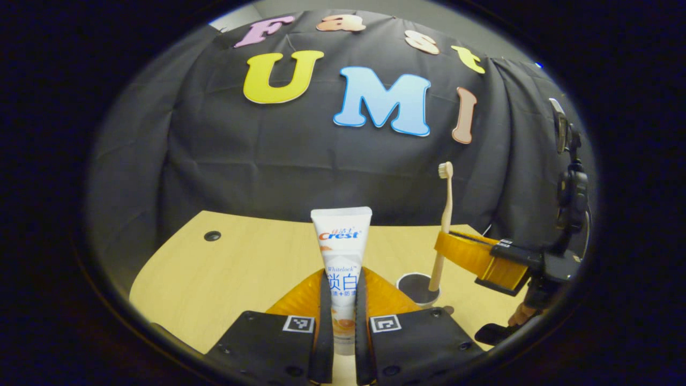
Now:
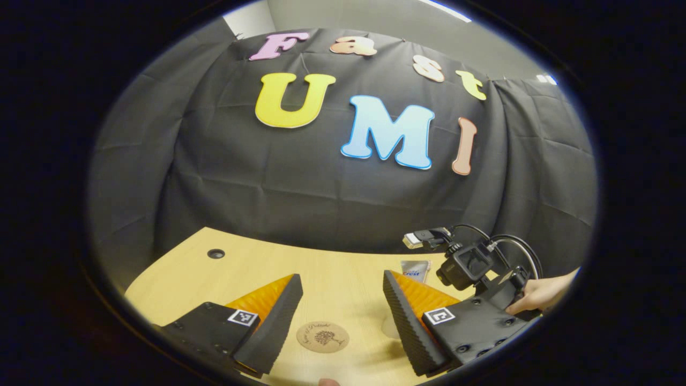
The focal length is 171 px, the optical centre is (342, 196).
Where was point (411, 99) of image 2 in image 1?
[405, 69]
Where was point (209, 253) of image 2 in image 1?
[206, 236]
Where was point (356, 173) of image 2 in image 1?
[350, 142]
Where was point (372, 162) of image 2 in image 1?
[367, 130]
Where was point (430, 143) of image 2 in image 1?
[428, 110]
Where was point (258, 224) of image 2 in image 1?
[255, 201]
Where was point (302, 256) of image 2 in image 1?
[297, 230]
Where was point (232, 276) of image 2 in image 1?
[227, 255]
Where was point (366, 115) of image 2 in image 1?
[358, 84]
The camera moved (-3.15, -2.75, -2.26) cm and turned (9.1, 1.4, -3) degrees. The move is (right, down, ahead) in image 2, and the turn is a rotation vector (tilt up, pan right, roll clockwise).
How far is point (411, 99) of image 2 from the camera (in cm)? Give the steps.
Same point in image 1: (405, 69)
Lens distortion: too large to triangulate
Depth by eye ≈ 68.2 cm
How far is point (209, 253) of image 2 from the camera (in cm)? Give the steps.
Same point in image 1: (206, 236)
Lens distortion: too large to triangulate
Depth by eye ≈ 39.3 cm
